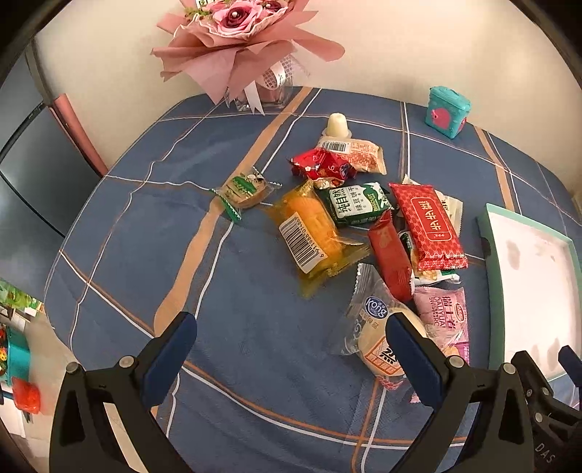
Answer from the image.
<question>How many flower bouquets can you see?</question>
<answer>There is one flower bouquet.</answer>
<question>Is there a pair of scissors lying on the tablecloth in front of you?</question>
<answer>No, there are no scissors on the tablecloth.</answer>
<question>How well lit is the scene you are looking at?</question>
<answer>Brightly and evenly lit</answer>
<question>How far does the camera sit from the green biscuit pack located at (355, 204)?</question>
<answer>Approx. 228 mm.</answer>
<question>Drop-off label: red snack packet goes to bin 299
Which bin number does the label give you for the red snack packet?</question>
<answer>Bin 299</answer>
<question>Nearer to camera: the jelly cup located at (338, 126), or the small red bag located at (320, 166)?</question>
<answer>The small red bag.</answer>
